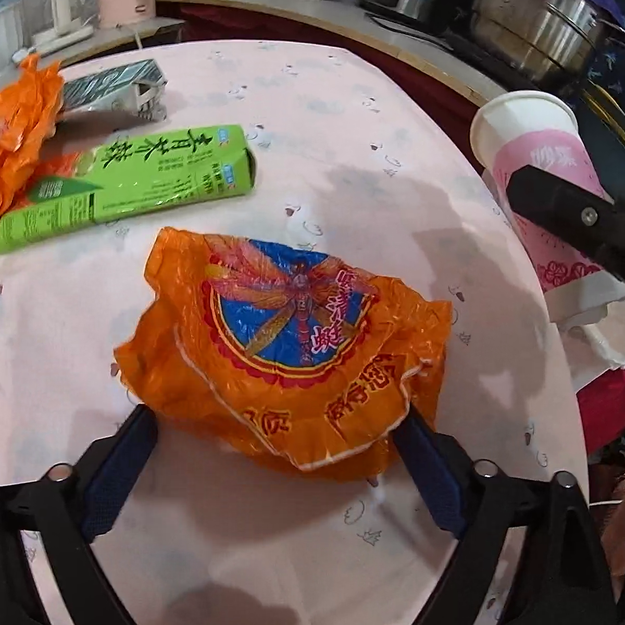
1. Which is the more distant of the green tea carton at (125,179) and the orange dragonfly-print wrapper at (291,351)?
Probably the green tea carton.
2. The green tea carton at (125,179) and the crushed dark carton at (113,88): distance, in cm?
8.0 cm
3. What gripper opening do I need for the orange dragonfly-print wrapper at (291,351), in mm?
About 77 mm, judging by the image.
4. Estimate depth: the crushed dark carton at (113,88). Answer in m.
It's about 0.151 m away.
